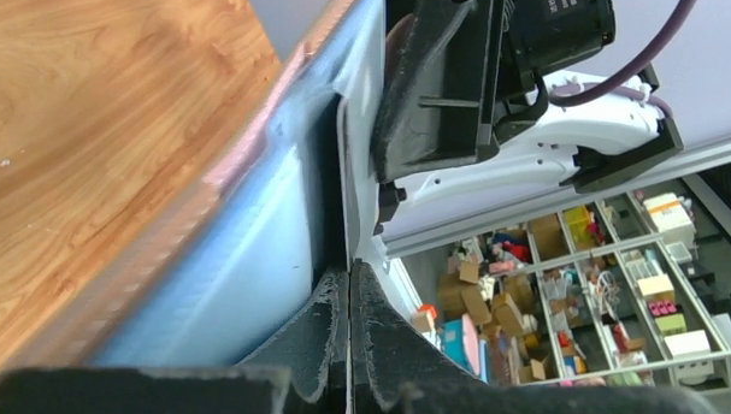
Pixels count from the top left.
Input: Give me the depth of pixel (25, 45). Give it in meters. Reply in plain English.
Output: Pixel (25, 45) sits 0.34 meters from the camera.
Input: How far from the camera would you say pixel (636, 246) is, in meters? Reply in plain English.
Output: Pixel (636, 246) sits 4.80 meters from the camera.
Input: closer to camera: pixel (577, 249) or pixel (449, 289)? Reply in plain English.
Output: Comparing pixel (577, 249) and pixel (449, 289), the smaller distance from the camera belongs to pixel (449, 289).
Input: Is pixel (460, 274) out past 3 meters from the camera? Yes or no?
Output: Yes
